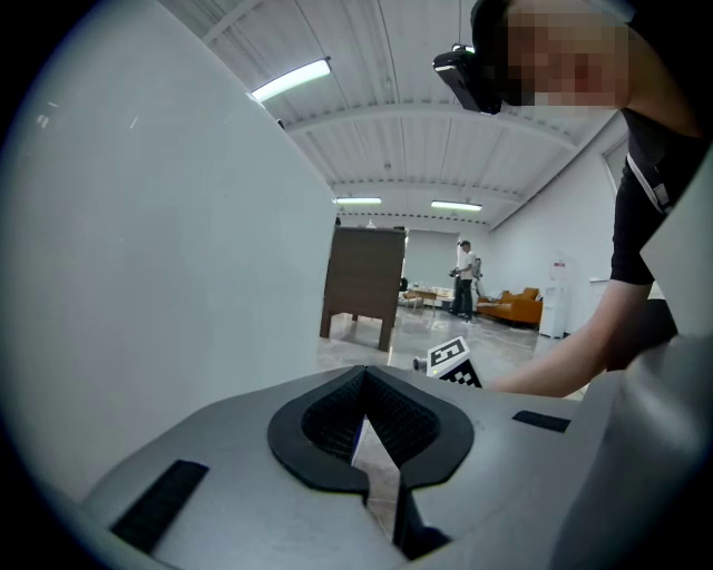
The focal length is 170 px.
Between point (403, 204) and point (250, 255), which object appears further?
point (403, 204)

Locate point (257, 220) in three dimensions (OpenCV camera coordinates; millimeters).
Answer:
(-142, -89, 203)

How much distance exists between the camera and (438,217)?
15.788ft

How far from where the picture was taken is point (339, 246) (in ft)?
3.634

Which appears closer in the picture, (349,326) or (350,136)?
(349,326)

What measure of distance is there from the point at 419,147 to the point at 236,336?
3.495 metres

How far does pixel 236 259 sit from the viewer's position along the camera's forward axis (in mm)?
183

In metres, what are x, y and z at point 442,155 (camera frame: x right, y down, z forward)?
(1.471, -2.341, 2.415)

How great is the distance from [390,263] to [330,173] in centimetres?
360.9

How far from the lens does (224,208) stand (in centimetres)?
15.2

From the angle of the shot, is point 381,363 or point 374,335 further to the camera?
point 374,335

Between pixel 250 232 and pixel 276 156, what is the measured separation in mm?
125

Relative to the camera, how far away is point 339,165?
3175 mm

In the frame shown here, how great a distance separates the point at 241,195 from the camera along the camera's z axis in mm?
169

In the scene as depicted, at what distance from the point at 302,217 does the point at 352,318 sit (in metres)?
1.606

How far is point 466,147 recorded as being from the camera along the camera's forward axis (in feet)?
6.799

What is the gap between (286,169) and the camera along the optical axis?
0.747 ft

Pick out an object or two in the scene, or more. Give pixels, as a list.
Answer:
- tub wall (146,245)
